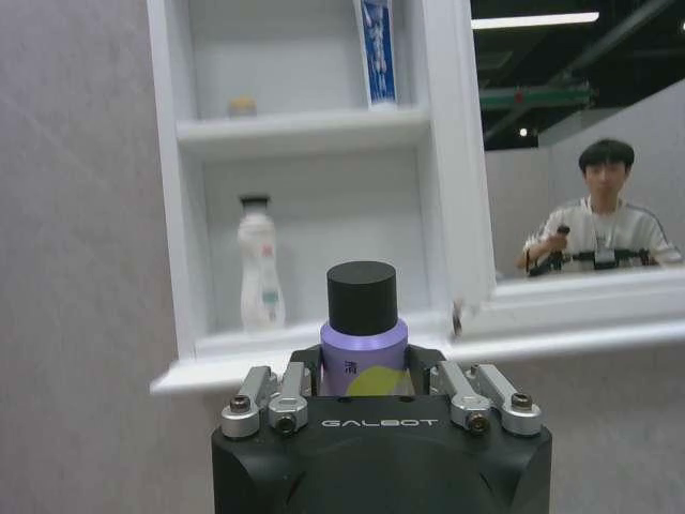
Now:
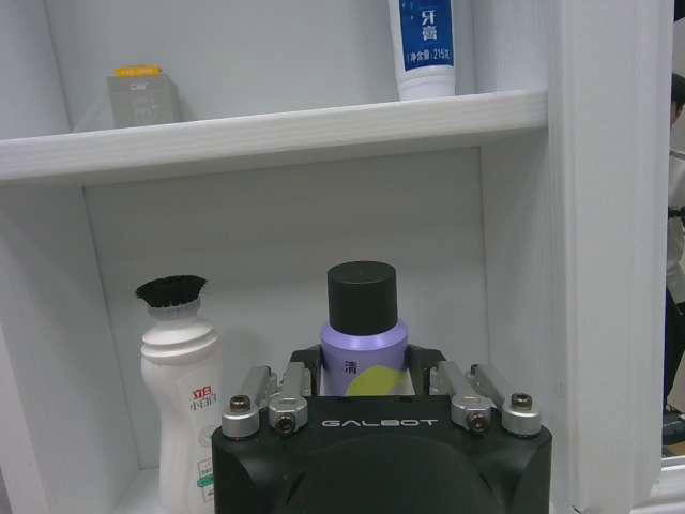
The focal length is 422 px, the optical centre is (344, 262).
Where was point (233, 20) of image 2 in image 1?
[287, 68]
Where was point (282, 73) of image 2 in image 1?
[310, 94]
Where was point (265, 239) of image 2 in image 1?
[298, 180]
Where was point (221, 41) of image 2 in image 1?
[280, 78]
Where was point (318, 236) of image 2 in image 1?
[326, 179]
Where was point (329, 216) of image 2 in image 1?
[333, 168]
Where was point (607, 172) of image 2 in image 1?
[451, 121]
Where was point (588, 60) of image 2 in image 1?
[439, 76]
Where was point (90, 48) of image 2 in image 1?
[214, 80]
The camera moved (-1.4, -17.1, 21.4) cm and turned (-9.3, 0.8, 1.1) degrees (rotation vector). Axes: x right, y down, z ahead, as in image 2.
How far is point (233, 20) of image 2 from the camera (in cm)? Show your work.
Same point in image 1: (287, 68)
Lens distortion: small
Corrected for the turn = (287, 68) rotated by (9.3, -0.8, -1.1) degrees = (270, -22)
Disparity in y = -22 − 20 = -42 px
Pixels from centre = -22 − 262 = -284 px
Depth = (focal length × move down − pixels from centre × move ahead) ÷ disparity = (422 × (-17.1) − (-284) × 21.4) ÷ (-42) = (-7216.2 − (-6077.6)) ÷ (-42) = -1138.6 ÷ (-42) = 27.1 cm
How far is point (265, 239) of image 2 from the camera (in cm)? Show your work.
Same point in image 1: (298, 180)
Lens distortion: small
Corrected for the turn = (298, 180) rotated by (9.3, -0.8, -1.1) degrees = (287, 107)
Disparity in y = 107 − 239 = -132 px
Pixels from centre = 107 − 262 = -155 px
Depth = (focal length × move down − pixels from centre × move ahead) ÷ disparity = (422 × (-17.1) − (-155) × 21.4) ÷ (-132) = (-7216.2 − (-3317)) ÷ (-132) = -3899.2 ÷ (-132) = 29.5 cm
